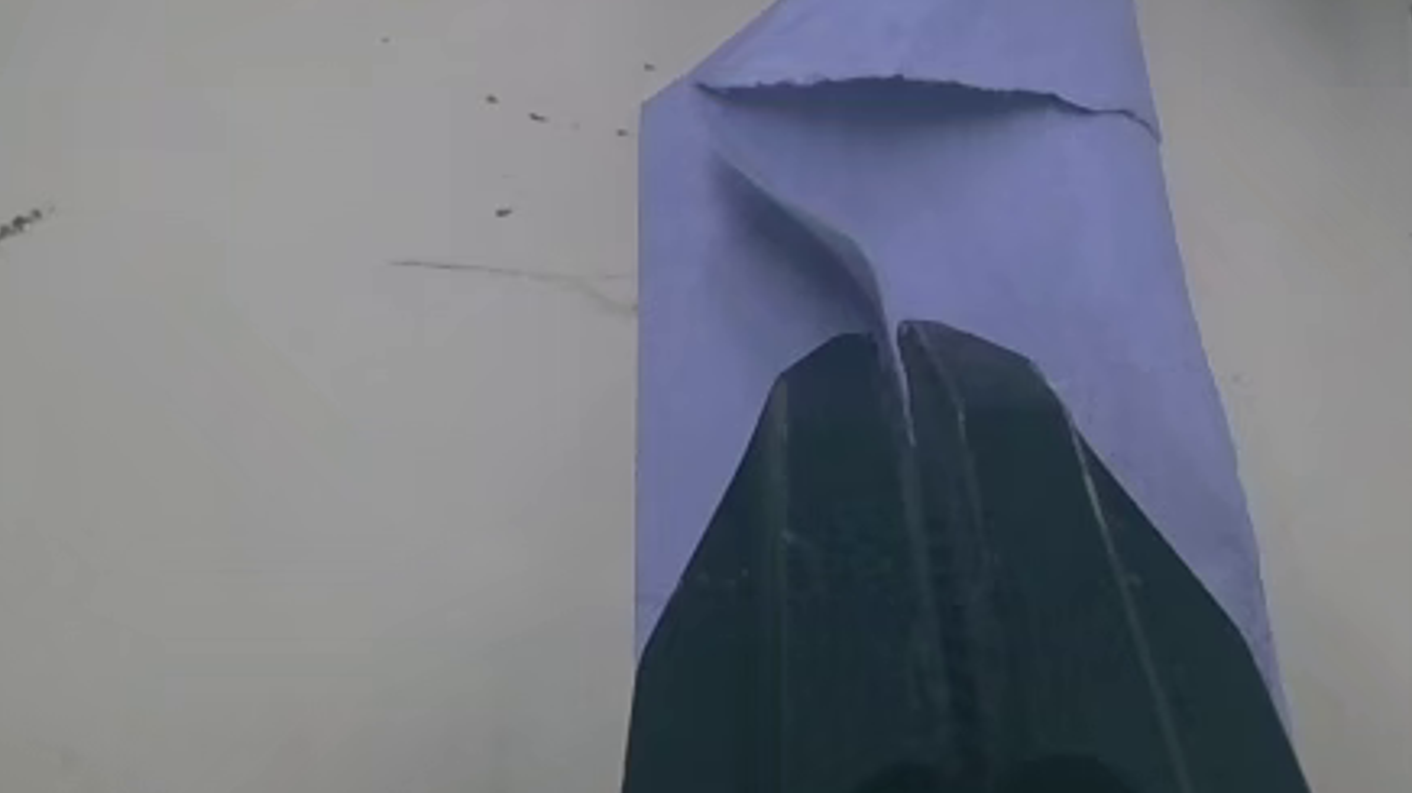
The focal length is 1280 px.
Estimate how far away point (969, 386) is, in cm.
8.0
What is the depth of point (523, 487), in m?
0.102
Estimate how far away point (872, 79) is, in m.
0.117
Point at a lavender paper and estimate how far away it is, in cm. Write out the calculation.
Pixel: (979, 144)
Edge pixels: (639, 169), (1160, 174)
Size in the image = √((1160 - 639)² + (174 - 169)²) = 521 px
Real size ≈ 4.7 cm
Distance = focal length × real size / size in the image = 1280 × 4.7 / 521 = 11.5 cm
